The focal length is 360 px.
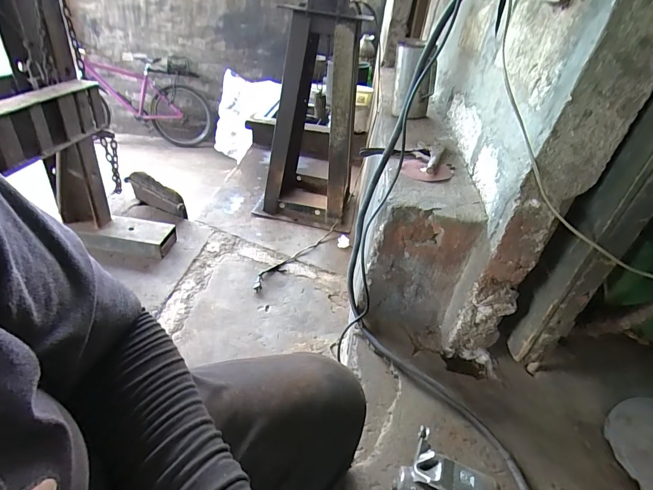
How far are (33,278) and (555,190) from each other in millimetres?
632

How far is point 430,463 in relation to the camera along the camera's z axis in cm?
49.3

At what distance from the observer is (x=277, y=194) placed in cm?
150.2

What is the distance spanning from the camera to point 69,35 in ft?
3.143

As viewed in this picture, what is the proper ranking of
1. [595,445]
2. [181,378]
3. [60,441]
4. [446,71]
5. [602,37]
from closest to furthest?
[60,441]
[181,378]
[602,37]
[595,445]
[446,71]

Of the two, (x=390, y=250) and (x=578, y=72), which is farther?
(x=390, y=250)

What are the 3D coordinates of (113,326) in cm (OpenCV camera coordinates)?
(-16.2, 6.2, 27.2)

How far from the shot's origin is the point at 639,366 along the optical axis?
768mm

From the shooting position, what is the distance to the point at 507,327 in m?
0.756

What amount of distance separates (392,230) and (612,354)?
0.557 metres

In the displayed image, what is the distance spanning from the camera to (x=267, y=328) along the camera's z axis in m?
1.047

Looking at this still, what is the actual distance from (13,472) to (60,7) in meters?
1.168

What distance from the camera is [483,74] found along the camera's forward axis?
80.0 centimetres

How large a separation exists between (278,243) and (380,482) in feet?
3.179

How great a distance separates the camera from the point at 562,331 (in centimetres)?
67.0

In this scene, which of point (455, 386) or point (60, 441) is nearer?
point (60, 441)

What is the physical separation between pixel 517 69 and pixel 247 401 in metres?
0.685

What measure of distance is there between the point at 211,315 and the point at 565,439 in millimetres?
875

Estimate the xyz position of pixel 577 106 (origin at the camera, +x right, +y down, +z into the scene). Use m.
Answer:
(0.331, -0.184, 0.486)

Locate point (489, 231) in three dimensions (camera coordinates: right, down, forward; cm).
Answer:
(28.0, -2.3, 63.1)

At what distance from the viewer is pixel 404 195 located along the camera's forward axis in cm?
69.6

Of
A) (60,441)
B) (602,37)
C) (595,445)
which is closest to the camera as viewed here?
(60,441)

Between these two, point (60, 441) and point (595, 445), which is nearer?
point (60, 441)
